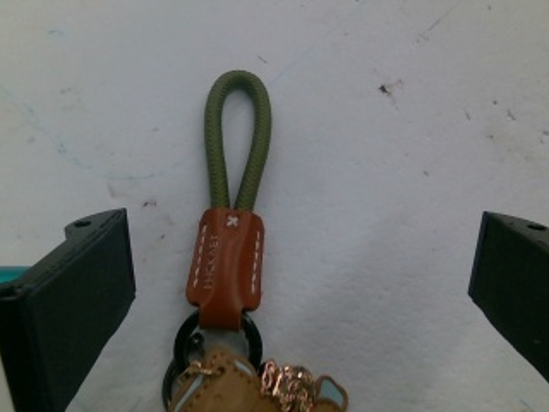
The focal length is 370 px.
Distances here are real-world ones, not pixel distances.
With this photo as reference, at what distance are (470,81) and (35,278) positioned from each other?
7.48 inches

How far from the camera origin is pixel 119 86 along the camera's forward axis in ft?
0.52

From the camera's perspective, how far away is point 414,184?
0.15m

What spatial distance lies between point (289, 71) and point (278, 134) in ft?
0.12

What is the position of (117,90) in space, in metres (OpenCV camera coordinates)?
(-0.068, -0.050, 0.159)

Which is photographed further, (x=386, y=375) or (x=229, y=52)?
(x=229, y=52)

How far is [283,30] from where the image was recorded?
180mm

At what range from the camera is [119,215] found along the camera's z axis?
0.09 meters

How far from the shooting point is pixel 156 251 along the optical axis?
0.436 ft

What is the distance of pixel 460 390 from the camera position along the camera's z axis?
0.408 ft

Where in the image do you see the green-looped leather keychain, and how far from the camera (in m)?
(232, 232), 0.124 m

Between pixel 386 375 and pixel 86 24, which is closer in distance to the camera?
pixel 386 375

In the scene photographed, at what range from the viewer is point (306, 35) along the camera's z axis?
180 mm

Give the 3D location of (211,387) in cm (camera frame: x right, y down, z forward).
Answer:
(-1.8, 5.1, 10.5)

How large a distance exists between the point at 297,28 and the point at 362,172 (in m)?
0.08

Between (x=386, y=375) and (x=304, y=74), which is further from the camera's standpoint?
(x=304, y=74)

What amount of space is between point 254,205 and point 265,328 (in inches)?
1.79

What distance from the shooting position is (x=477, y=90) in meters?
0.17
